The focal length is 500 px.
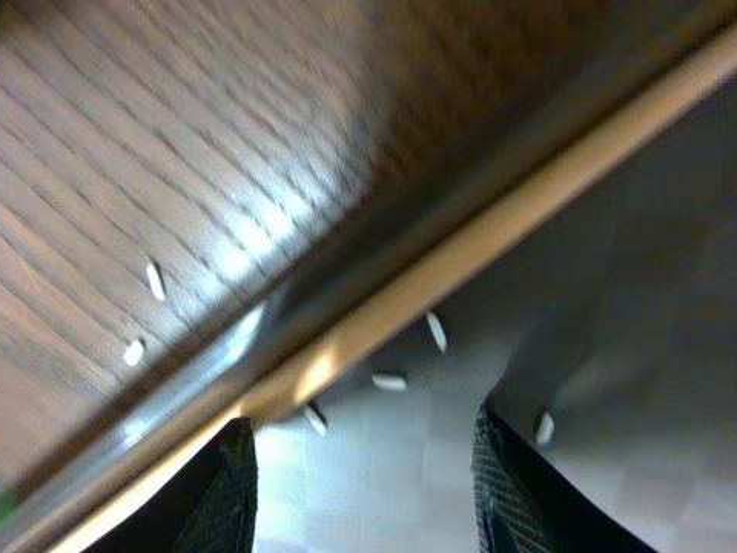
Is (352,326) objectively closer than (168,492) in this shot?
No

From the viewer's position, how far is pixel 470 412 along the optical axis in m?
0.096

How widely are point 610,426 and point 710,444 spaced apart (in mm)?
18

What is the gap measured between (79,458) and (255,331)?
0.065 metres

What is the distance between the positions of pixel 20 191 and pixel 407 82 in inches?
3.00

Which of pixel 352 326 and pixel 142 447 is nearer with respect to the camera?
pixel 352 326

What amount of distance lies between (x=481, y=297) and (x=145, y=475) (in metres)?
0.086

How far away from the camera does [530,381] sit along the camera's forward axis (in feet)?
0.301

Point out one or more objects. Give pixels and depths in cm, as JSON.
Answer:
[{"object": "wooden chopstick", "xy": [464, 277], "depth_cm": 8.2}]

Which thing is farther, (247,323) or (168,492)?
(247,323)

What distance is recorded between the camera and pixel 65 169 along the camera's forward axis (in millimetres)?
91

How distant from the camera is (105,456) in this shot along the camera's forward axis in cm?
11.8

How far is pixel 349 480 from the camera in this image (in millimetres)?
108

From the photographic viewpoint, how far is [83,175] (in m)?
0.091

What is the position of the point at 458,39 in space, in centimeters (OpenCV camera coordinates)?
(1.3, -3.5, 7.3)

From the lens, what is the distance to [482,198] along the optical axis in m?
0.079

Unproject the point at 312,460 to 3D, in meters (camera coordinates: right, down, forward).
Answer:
(-0.012, 0.040, 0.108)

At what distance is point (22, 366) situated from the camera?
11.3 cm
